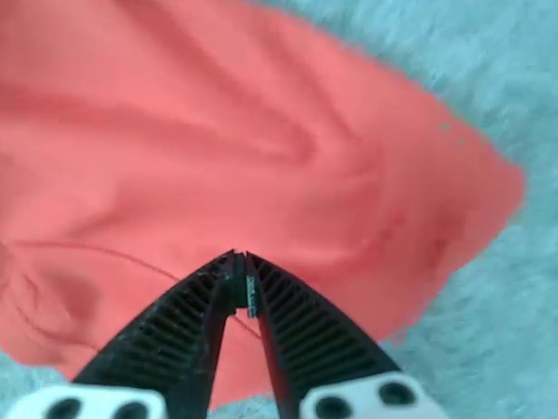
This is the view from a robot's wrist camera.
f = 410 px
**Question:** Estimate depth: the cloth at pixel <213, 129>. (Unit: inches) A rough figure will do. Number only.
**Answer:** 6

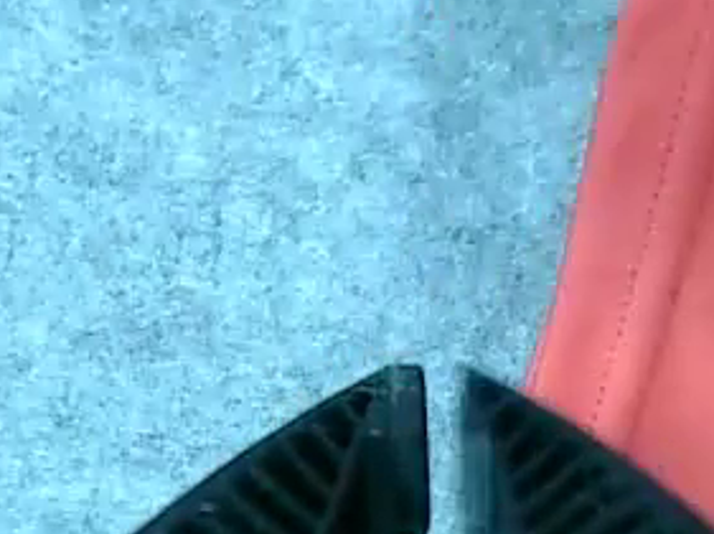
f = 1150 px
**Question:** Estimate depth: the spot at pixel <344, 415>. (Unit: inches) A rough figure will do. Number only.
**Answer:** 5

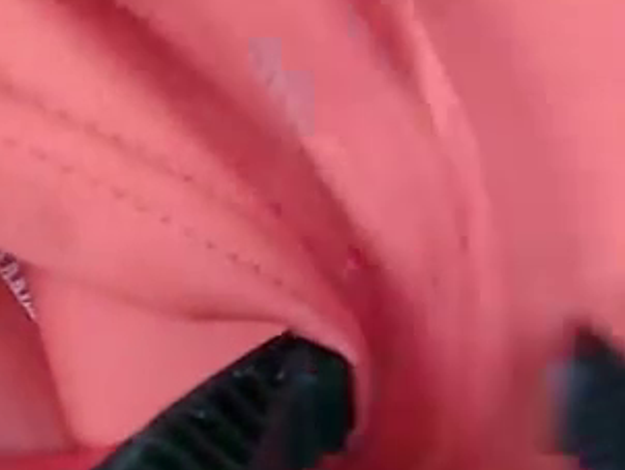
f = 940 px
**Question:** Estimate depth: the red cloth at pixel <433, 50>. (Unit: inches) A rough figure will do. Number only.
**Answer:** 5

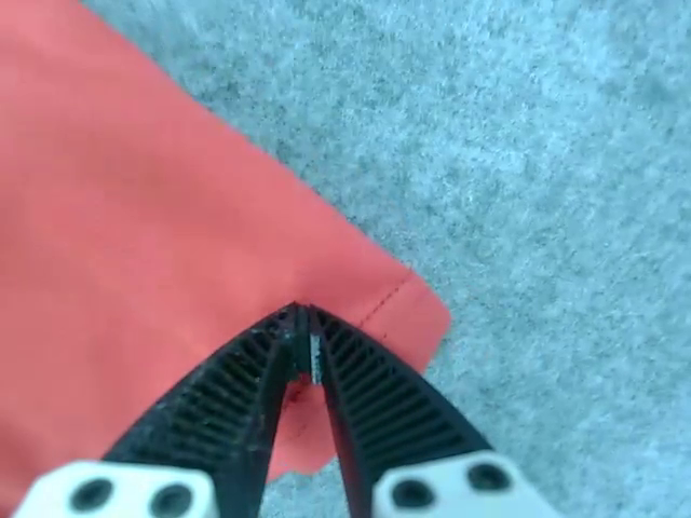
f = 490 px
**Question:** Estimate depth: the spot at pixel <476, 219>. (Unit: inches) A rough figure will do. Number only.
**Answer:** 6

